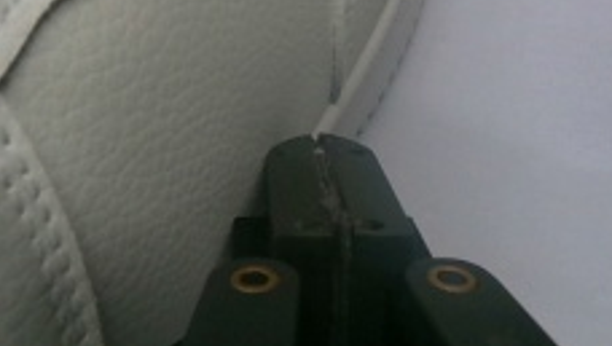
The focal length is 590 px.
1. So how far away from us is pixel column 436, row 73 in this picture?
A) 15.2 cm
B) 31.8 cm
A)
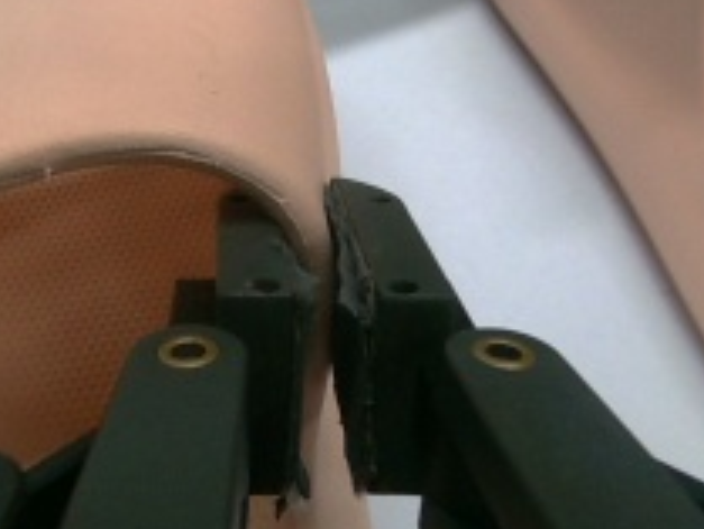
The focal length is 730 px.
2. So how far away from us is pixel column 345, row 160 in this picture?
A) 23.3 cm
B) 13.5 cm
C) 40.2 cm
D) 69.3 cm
A)
